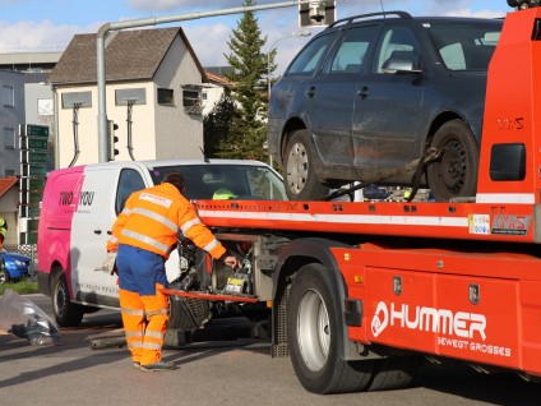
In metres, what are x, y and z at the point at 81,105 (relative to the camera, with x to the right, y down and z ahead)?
(-8.89, -4.58, 57.17)

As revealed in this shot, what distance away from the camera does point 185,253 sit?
12.0 m

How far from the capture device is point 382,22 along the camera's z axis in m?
9.68

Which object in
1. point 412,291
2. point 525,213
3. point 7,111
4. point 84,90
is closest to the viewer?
point 525,213

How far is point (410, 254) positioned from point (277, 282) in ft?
6.14

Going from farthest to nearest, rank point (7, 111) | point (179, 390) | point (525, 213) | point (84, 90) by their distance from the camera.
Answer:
point (7, 111) > point (84, 90) > point (179, 390) > point (525, 213)

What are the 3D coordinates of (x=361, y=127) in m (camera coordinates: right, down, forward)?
(0.71, -0.59, 9.52)

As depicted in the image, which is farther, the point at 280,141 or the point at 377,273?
the point at 280,141

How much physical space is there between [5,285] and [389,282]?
2380cm

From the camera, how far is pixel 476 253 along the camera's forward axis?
24.5 ft

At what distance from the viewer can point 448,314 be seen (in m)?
7.69

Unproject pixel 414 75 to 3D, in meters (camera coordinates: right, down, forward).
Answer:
(1.04, -0.92, 8.85)

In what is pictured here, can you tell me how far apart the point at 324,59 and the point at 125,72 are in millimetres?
48500

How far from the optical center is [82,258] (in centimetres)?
1478

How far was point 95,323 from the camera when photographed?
651 inches

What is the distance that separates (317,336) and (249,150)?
55.9 metres

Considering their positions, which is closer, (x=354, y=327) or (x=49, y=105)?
(x=354, y=327)

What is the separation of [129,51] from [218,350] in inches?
1891

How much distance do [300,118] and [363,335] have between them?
102 inches

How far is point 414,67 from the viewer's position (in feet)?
28.7

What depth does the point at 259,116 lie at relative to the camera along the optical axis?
6924 centimetres

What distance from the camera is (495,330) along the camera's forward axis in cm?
721

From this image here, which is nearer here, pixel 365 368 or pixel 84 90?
pixel 365 368
